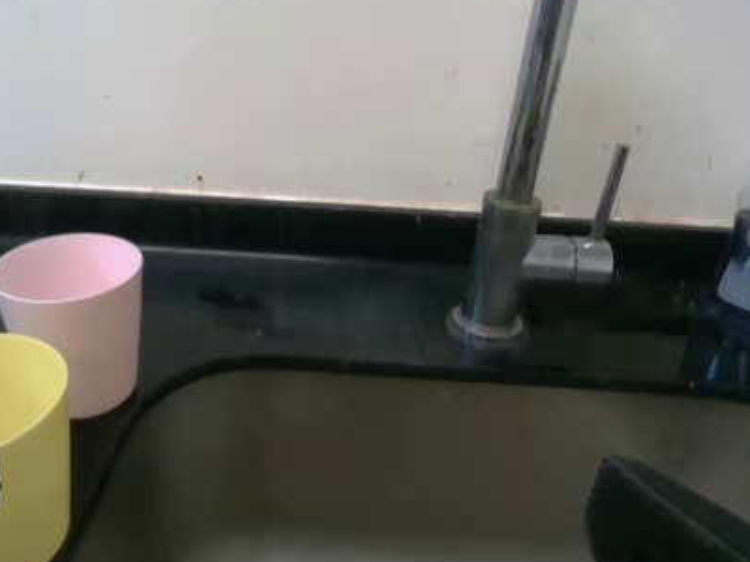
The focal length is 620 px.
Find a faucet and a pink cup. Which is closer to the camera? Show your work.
Faucet: pixel (516, 255), depth ≈ 39.7 cm
Pink cup: pixel (66, 278), depth ≈ 35.8 cm
Compare the depths: 35.8 < 39.7
Answer: pink cup
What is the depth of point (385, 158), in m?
0.490
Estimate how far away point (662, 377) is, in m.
0.391
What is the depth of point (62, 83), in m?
0.477
